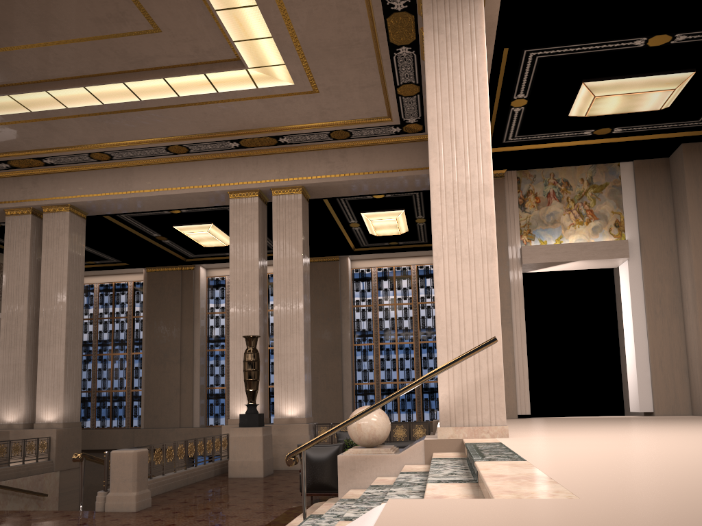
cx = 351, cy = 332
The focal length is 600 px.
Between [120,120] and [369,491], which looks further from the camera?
[120,120]

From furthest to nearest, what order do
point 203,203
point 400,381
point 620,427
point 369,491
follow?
1. point 400,381
2. point 203,203
3. point 620,427
4. point 369,491

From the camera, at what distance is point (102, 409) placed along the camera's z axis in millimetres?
21855

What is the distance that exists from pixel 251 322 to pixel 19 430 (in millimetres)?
5946

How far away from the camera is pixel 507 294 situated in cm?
1289

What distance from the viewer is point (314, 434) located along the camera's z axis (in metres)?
13.4

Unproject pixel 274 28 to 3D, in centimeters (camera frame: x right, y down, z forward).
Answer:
(-121, -482, 958)

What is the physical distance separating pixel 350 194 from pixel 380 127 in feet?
6.44

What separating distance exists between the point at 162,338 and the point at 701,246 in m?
16.5

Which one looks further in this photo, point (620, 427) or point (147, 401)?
point (147, 401)

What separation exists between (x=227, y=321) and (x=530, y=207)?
12030 millimetres

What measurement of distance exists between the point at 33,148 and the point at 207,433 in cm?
1020

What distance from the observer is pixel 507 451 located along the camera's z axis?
15.3 feet

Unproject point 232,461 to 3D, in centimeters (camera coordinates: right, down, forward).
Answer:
(-229, 252, 1172)

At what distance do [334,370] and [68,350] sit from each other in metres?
8.40

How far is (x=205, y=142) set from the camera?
13467 mm

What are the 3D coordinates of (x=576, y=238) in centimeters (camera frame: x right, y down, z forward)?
(481, -201, 1286)

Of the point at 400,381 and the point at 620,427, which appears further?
the point at 400,381

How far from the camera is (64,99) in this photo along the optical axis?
11.6m

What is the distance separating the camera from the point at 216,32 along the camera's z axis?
32.3 feet

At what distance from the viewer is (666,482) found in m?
2.79

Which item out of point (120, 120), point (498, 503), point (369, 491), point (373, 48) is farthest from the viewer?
point (120, 120)

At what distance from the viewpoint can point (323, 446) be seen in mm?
8204
